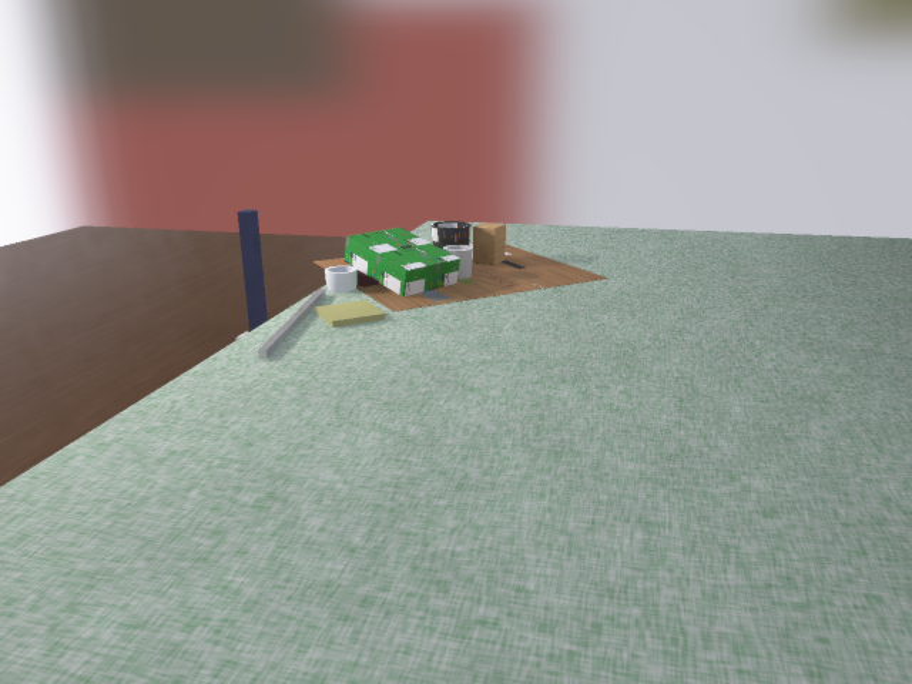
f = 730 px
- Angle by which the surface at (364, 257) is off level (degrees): 89°
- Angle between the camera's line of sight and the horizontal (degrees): 19°
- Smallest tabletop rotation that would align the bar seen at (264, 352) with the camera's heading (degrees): 5°
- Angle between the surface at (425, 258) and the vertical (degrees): 76°
